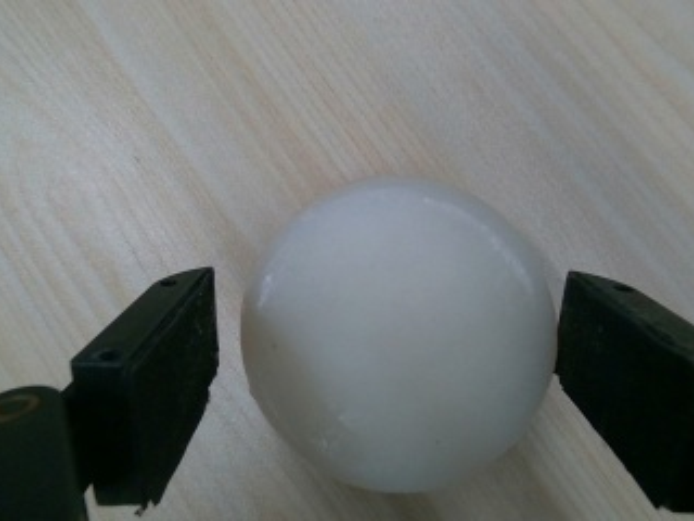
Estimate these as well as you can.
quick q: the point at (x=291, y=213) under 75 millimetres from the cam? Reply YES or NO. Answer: NO
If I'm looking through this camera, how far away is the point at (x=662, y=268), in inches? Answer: 4.9 inches or so.
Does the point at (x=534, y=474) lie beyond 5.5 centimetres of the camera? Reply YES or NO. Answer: YES
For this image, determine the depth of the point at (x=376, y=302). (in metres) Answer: It's 0.092 metres away.
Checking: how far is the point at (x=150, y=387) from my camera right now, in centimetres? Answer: Depth: 6.7 centimetres.
